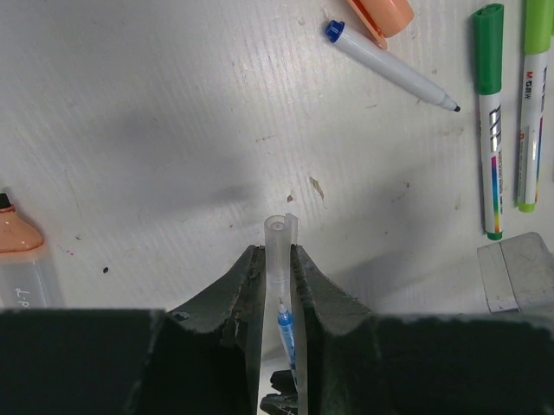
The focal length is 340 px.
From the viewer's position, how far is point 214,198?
177mm

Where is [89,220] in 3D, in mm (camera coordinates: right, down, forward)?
(-93, 5, 167)

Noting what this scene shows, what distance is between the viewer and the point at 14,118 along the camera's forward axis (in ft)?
0.47

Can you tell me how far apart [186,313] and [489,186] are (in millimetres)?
203

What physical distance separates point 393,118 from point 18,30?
17.2 cm

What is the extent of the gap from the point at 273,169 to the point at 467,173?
0.402 feet

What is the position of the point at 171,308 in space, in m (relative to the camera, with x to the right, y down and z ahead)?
(-0.062, 0.057, 0.199)

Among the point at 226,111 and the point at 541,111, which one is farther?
the point at 541,111

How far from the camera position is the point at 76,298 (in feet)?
0.60

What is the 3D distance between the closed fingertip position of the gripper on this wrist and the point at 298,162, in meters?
0.05

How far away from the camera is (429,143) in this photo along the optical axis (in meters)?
0.19

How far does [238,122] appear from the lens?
0.539ft

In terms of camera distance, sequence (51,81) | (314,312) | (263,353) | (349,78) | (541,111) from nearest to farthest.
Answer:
(314,312)
(51,81)
(349,78)
(541,111)
(263,353)

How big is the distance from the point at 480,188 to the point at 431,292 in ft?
0.26

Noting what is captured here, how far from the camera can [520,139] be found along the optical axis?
20.3cm

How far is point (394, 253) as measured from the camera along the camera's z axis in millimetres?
220

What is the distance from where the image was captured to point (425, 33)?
6.57 inches

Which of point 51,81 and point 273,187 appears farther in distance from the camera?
point 273,187

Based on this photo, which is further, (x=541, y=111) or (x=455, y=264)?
(x=455, y=264)

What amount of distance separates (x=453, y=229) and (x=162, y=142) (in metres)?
0.19

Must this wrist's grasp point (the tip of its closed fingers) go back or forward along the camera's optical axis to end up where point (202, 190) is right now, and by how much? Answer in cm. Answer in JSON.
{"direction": "forward", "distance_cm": 2.5}

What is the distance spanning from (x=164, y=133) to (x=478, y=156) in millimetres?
181

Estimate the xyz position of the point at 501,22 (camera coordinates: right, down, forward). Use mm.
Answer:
(109, -92, 164)

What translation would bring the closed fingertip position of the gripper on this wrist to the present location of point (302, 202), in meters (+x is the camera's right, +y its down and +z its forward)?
(0.014, -0.023, 0.041)

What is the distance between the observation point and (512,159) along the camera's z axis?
0.691 feet

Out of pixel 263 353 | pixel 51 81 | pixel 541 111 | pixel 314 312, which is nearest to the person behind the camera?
pixel 314 312

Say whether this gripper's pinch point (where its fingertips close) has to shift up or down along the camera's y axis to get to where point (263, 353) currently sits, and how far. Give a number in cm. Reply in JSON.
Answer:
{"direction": "down", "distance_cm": 7.9}
